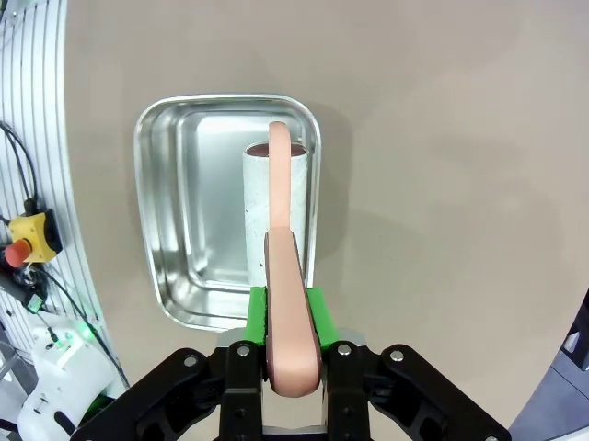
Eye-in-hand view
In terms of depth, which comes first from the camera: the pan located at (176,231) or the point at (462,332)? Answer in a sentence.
The pan located at (176,231) is closer.
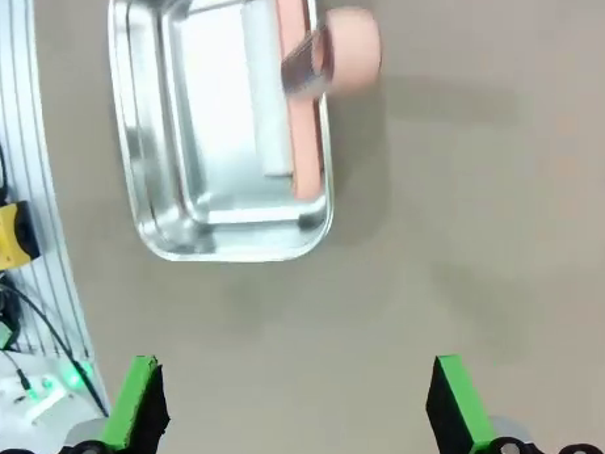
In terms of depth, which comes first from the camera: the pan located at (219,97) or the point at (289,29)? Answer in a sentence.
The point at (289,29) is closer.
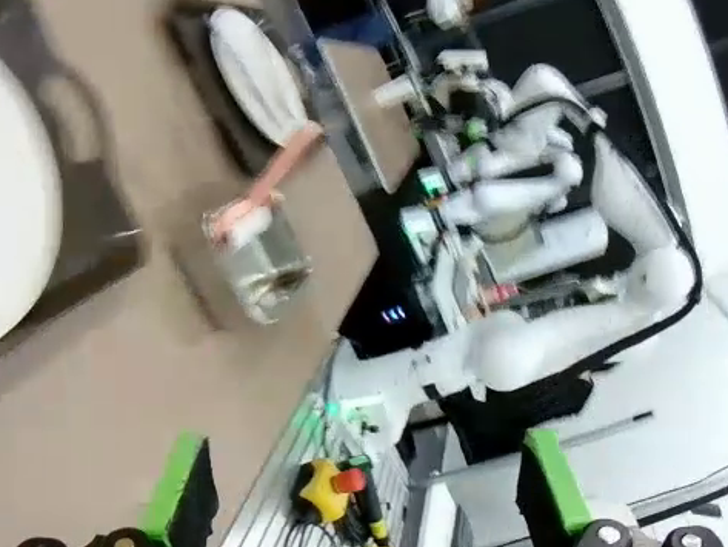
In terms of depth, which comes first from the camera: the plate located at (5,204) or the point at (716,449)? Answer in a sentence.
The plate located at (5,204) is closer.
